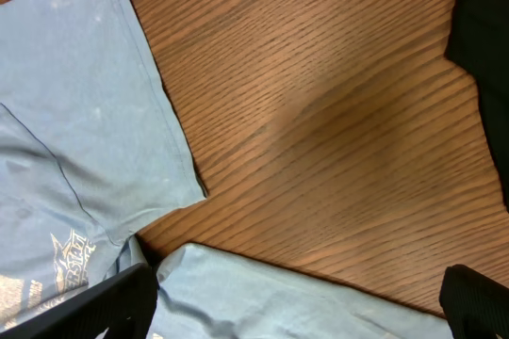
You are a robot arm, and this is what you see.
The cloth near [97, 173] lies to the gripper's left.
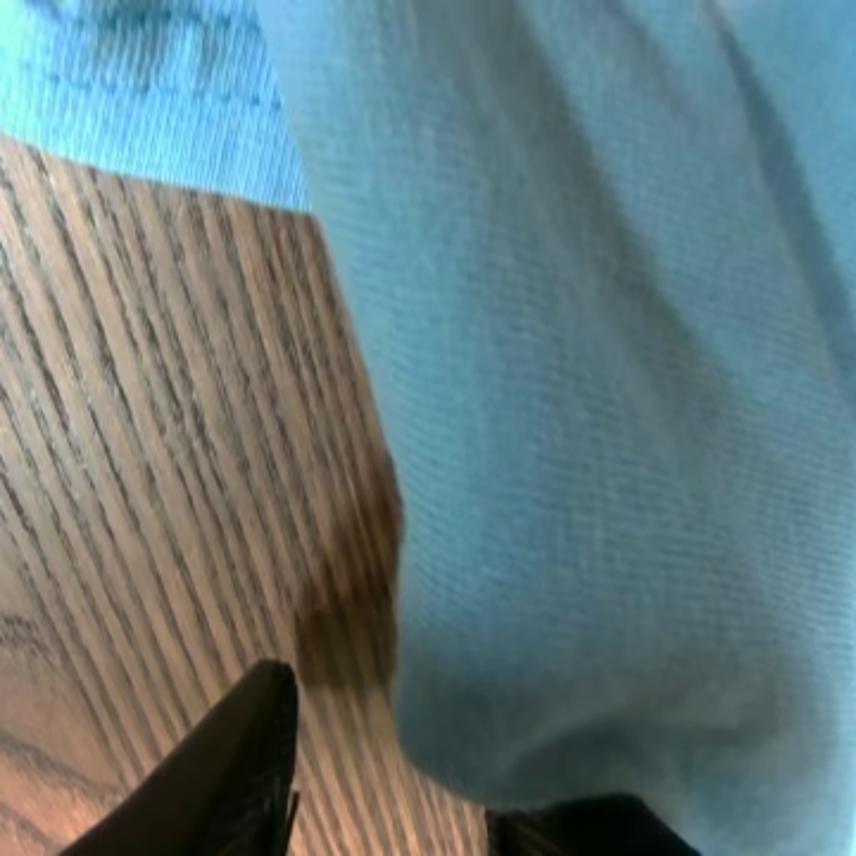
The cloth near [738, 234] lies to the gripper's right.
